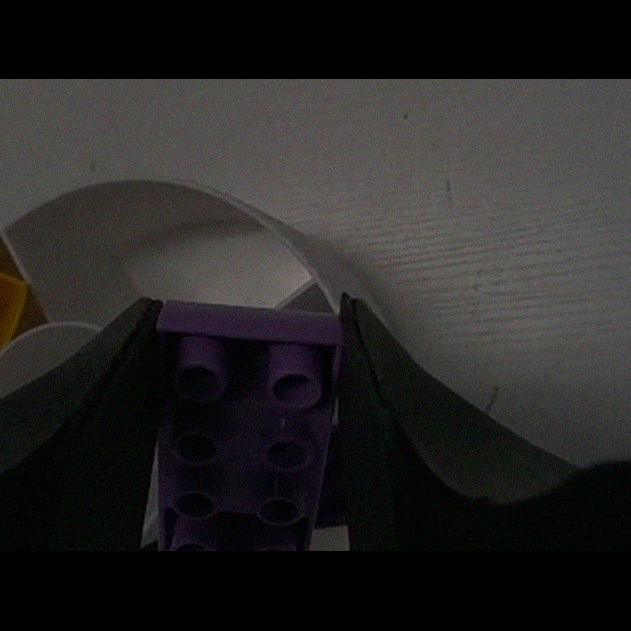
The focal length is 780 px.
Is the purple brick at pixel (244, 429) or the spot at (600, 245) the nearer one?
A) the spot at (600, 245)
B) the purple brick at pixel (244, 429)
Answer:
B
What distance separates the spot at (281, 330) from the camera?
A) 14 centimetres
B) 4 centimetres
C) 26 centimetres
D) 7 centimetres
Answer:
A
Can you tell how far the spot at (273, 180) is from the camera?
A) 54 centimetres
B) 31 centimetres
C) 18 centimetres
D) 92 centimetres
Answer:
B
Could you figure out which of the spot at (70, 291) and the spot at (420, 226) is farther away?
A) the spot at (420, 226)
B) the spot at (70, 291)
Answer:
A
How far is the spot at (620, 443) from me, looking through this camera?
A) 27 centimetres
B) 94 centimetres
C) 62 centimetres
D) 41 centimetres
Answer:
A
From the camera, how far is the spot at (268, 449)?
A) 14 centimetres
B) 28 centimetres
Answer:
A
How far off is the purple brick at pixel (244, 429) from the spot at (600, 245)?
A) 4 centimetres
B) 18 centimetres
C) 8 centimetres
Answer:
B
